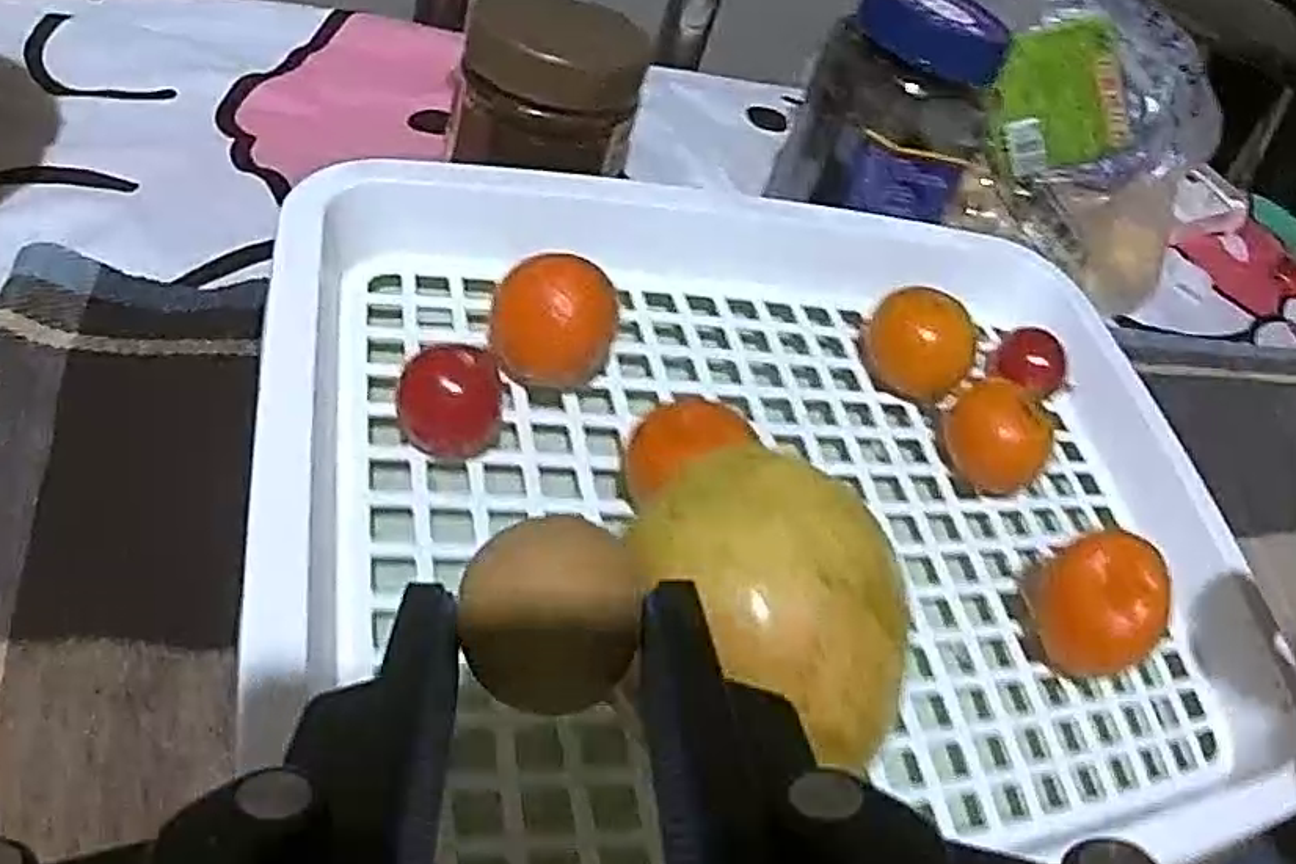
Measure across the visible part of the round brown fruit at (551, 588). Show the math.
Physical size ≈ 2.6 cm
Edges: (533, 714), (562, 517)
Size in pixels = √((562 − 533)² + (714 − 517)²) = 199 px
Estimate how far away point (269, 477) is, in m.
0.218
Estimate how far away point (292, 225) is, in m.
0.284
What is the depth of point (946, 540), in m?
0.282
